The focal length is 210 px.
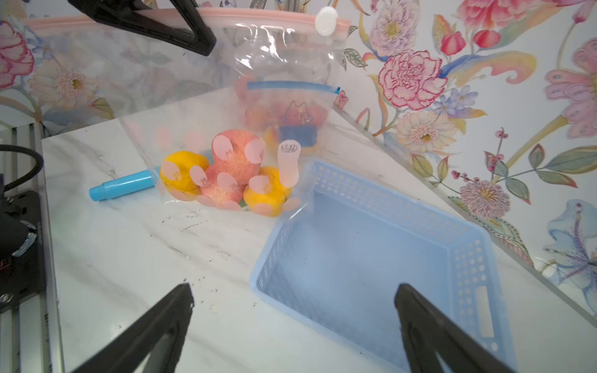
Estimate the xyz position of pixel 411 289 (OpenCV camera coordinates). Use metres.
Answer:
(0.050, 0.043, 0.086)

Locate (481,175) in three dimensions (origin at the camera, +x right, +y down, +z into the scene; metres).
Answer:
(0.428, -0.007, 0.468)

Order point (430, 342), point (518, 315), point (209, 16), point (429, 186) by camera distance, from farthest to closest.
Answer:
point (429, 186) > point (518, 315) > point (209, 16) > point (430, 342)

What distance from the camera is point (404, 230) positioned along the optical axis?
437 mm

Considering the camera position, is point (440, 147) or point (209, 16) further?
point (440, 147)

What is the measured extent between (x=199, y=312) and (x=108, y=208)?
264 mm

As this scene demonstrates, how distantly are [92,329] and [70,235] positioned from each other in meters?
0.17

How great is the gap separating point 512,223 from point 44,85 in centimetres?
109.4

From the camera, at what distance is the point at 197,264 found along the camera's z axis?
1.179 feet

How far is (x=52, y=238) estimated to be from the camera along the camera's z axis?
0.36 meters

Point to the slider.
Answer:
[326, 20]

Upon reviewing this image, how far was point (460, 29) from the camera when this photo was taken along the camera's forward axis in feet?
1.32

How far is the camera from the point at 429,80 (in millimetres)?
474

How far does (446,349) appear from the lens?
0.215 feet

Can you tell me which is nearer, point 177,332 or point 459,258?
point 177,332

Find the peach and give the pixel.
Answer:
[237, 154]

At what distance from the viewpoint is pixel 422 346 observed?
0.08 metres

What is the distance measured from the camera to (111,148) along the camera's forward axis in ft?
1.59

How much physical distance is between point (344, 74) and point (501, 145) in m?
0.41
